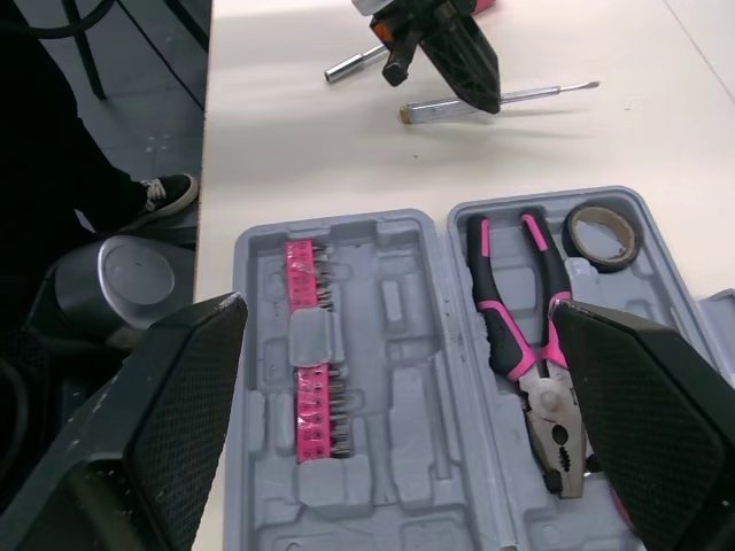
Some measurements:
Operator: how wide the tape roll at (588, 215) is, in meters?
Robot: To grasp the tape roll at (588, 215), the gripper must open about 0.043 meters.
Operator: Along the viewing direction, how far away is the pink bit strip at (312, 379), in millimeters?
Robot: In camera coordinates, the pink bit strip at (312, 379) has a depth of 225 millimeters.
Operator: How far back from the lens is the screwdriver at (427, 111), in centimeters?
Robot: The distance between the lens and the screwdriver at (427, 111) is 32.8 centimeters.
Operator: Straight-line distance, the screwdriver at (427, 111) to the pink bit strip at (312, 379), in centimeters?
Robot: The distance separating the screwdriver at (427, 111) and the pink bit strip at (312, 379) is roughly 21.4 centimeters.
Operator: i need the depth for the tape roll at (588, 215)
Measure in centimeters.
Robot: The tape roll at (588, 215) appears at a camera distance of 26.5 centimeters.
